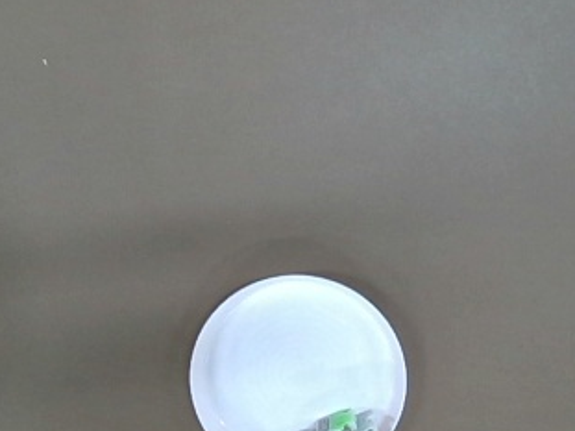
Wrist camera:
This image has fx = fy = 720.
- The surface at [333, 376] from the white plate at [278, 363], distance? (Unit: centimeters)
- Approximately 4.9 centimeters
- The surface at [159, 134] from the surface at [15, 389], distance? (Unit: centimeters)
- Approximately 26.3 centimeters
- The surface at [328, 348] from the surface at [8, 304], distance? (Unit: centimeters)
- Approximately 28.2 centimeters
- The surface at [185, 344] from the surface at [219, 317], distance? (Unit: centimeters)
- Approximately 4.5 centimeters
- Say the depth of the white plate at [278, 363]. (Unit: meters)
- Approximately 0.612 meters
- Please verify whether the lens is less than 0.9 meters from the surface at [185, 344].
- Yes
